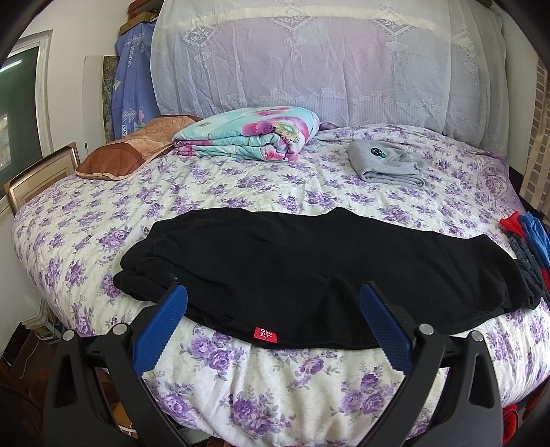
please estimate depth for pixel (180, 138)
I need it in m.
About 0.66 m.
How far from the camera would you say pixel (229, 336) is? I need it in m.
0.18 m or so.
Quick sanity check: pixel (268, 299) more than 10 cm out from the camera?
yes
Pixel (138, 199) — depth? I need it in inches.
Its depth is about 16 in.
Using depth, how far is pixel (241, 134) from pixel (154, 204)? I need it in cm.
Around 36 cm.
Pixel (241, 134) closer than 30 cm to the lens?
no
